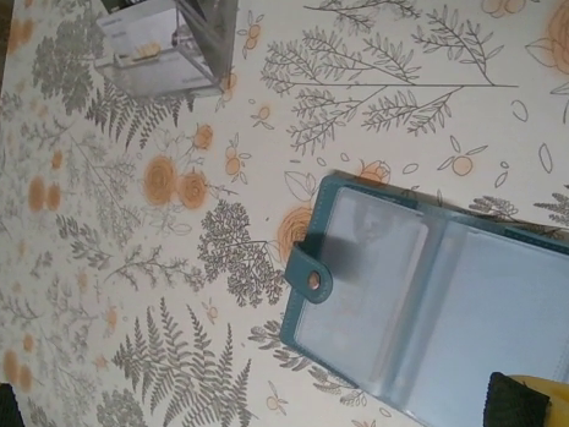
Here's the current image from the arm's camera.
| straight-line distance the card holder at (464,332) to the spot at pixel (53,148) | 438 millimetres. |
| the card holder at (464,332) z-depth | 223 millimetres. |
| depth of the spot at pixel (53,148) | 488 millimetres. |
